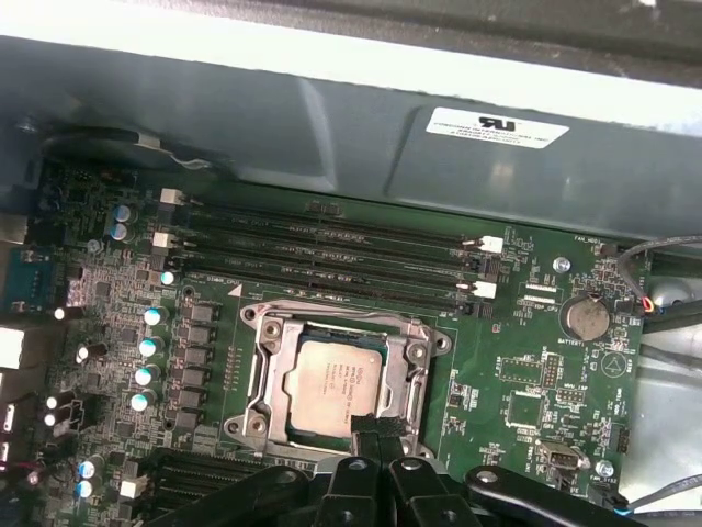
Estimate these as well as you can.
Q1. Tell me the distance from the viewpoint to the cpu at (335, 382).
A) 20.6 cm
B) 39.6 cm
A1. A

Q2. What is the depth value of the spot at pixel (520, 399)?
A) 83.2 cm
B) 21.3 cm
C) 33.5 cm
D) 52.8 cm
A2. B

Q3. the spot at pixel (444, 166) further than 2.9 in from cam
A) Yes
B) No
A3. A

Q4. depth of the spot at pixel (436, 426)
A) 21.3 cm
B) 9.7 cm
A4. A

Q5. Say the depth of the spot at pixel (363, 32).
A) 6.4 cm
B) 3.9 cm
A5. A

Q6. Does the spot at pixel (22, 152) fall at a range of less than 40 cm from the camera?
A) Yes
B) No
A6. A

